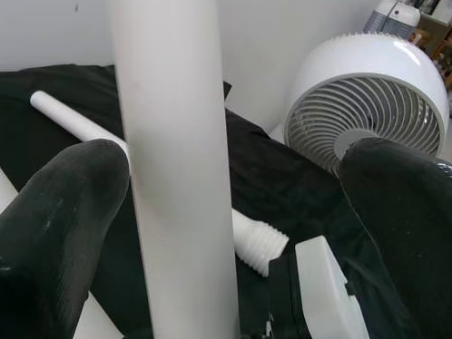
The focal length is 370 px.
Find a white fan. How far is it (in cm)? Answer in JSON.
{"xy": [362, 86], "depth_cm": 58.5}
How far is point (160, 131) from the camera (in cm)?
9.8
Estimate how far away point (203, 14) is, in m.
0.10
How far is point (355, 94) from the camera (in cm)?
59.1
